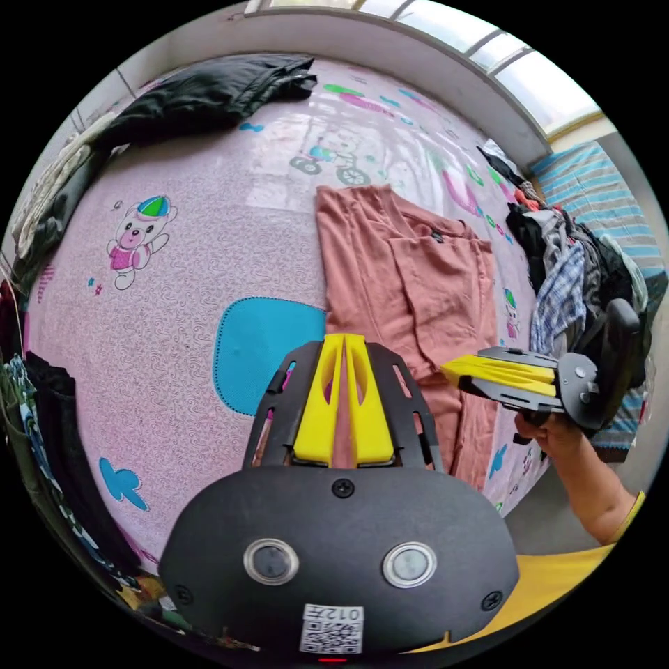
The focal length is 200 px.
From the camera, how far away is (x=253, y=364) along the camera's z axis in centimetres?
18.5

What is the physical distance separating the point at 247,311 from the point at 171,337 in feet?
0.29

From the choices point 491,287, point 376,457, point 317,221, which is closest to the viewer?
point 376,457

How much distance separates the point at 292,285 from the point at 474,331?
0.29 m

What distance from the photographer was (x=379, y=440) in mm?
65

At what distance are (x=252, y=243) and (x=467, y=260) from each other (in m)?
0.35

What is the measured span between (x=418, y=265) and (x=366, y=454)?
10.41 inches

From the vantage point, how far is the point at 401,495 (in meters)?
0.04

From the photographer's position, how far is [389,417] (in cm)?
7.3

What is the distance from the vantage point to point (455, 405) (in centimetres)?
25.1

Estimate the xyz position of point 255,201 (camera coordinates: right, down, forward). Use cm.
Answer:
(-10.2, -17.4, 19.7)

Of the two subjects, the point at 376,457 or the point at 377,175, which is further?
the point at 377,175

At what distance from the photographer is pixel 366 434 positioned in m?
0.07

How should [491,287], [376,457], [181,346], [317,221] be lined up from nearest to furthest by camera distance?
[376,457]
[181,346]
[317,221]
[491,287]

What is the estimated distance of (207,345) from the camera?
17.2 cm

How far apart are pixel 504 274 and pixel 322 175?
45.1 cm

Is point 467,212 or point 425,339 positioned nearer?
point 425,339

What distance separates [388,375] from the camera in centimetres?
9.2

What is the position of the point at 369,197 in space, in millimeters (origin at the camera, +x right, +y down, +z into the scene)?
(49, -211, 244)

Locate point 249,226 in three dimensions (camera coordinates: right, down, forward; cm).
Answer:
(-10.1, -13.3, 19.3)

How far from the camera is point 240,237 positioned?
0.19 m

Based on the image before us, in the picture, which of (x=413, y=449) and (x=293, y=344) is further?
(x=293, y=344)

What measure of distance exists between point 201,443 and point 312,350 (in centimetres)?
17.5
